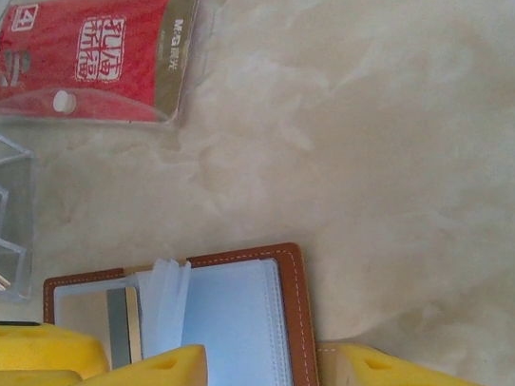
**Question:** The red packet near (89, 52), relative to the gripper: left side or right side?
**Answer:** left

**Question:** How far forward along the gripper's axis does the red packet near (89, 52) sit relative to the gripper's fingertips?
**Answer:** 6.4 inches

**Question:** I'm the arm. In my wrist camera, how far is the red packet near (89, 52) above or below where I'm pointing?
**Answer:** up: 2.7 inches

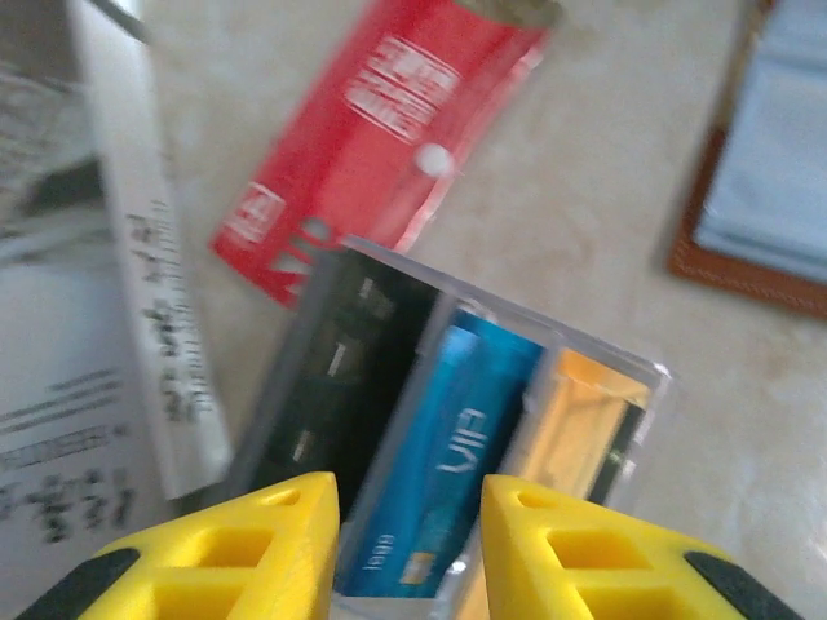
**Question:** The holder near (775, 194), relative to the gripper: left side or right side?
**Answer:** right

**Question:** How far forward along the gripper's axis does the holder near (775, 194) sit relative to the gripper's fingertips?
**Answer:** 4.1 inches

**Question:** I'm the arm. In my wrist camera, how far is the holder near (775, 194) above or below where I'm pointing?
**Answer:** up: 1.3 inches

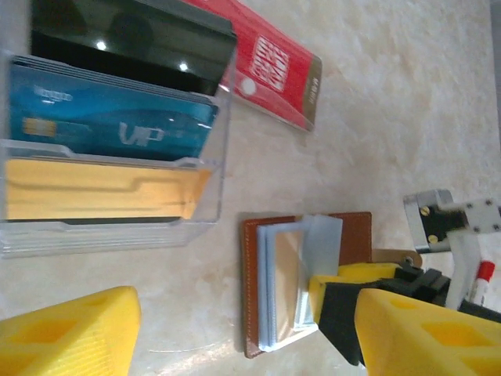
**Question:** The tan credit card near (286, 270), relative to the gripper: left side or right side?
**Answer:** right

**Question:** How far forward along the gripper's axis does the red card near (274, 70) sit relative to the gripper's fingertips?
**Answer:** 8.0 inches

**Question:** I'm the arm. In my wrist camera, how far is the red card near (274, 70) above or below where I'm pointing?
**Answer:** up: 1.9 inches

